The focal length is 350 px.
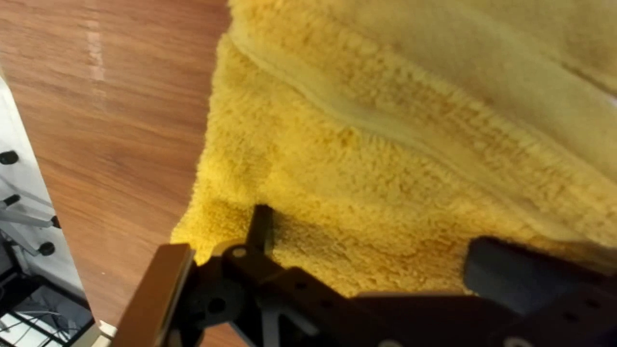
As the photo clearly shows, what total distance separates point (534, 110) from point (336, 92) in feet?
0.20

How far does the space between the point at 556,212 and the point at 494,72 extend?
5.0 centimetres

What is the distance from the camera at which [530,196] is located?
11.5 cm

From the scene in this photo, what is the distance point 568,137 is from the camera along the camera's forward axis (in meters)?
0.11

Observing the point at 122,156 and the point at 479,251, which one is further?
the point at 122,156

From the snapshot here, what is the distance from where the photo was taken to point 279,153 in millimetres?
144

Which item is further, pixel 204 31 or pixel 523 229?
pixel 204 31

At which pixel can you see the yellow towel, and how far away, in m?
[385,159], 0.128 m

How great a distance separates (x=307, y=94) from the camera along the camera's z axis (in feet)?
0.43

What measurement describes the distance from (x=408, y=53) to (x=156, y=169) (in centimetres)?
15.3

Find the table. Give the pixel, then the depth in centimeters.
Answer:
[130,121], 19.1 centimeters

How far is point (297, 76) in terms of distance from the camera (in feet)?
0.42

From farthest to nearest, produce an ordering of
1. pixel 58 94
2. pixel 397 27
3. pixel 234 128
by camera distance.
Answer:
pixel 58 94
pixel 234 128
pixel 397 27

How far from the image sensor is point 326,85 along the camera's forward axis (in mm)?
126

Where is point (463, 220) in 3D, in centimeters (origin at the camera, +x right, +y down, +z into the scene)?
(5.6, 1.7, 12.9)

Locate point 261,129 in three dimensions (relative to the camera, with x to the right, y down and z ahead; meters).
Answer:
(-0.019, -0.018, 0.143)

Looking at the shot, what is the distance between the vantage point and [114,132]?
7.92 inches

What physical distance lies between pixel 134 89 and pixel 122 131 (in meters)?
0.03

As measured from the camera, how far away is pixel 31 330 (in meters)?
2.61
